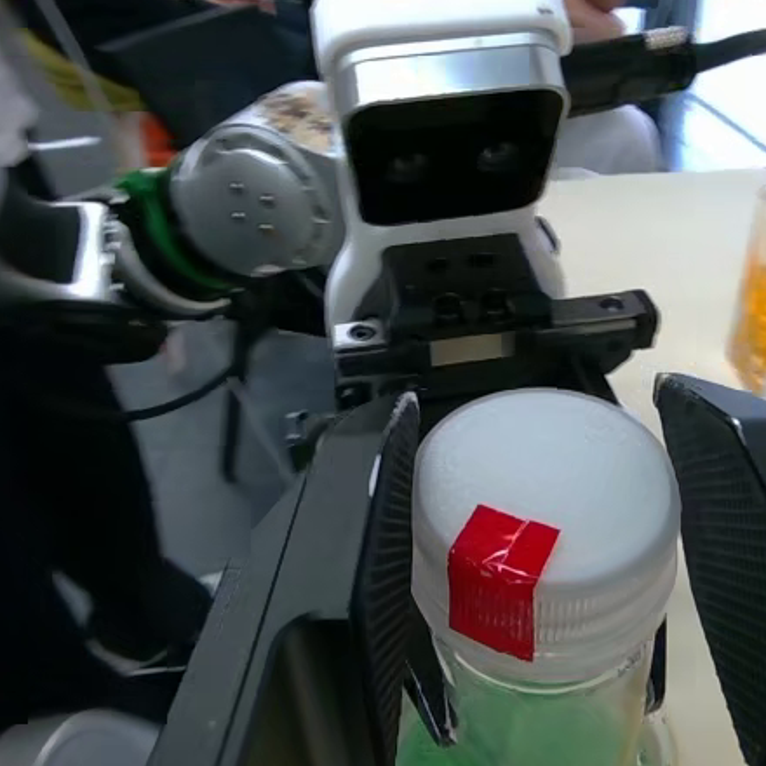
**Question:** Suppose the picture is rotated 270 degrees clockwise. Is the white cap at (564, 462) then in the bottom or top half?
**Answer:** top

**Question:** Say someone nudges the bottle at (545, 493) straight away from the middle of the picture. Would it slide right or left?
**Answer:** right

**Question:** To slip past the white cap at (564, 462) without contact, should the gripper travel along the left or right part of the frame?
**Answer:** left

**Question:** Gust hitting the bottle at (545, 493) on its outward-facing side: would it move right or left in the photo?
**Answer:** left

